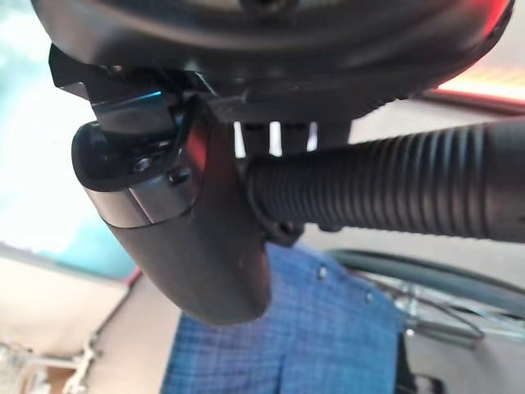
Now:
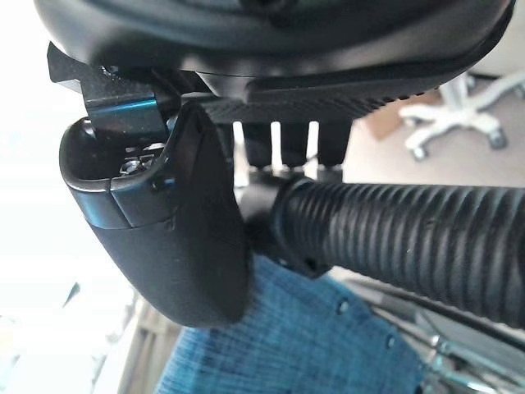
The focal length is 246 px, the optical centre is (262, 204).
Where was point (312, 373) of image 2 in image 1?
[302, 336]
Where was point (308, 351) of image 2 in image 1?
[296, 317]
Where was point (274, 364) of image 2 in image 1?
[266, 334]
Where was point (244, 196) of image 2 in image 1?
hidden
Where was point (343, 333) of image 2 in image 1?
[325, 296]
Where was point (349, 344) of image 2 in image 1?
[332, 304]
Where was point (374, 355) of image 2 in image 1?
[356, 311]
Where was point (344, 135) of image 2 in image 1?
on the gripper
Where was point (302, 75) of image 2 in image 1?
on the gripper
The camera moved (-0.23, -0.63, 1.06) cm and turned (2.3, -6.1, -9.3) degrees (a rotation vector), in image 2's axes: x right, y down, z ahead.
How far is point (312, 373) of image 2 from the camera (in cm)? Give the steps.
In image 1: (302, 336)
Lens distortion: small
Without the rotation = (302, 336) rotated by (-2.3, 6.1, 9.3) degrees = (307, 359)
Disparity in y = 359 - 373 = -14 px
Pixels from centre = 359 - 204 = 155 px
Depth = (focal length * move down - pixels from centre * move ahead) / disparity = (246 * (-0.63) - 155 * 1.06) / (-14) = (-154.98 - 164.3) / (-14) = -319.28 / (-14) = 22.8 cm
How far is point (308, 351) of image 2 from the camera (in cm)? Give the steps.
In image 1: (296, 317)
Lens distortion: small
Without the rotation = (296, 317) rotated by (-2.3, 6.1, 9.3) degrees = (304, 338)
Disparity in y = 338 - 351 = -13 px
Pixels from centre = 338 - 204 = 134 px
Depth = (focal length * move down - pixels from centre * move ahead) / disparity = (246 * (-0.63) - 134 * 1.06) / (-13) = (-154.98 - 142.04) / (-13) = -297.02 / (-13) = 22.8 cm
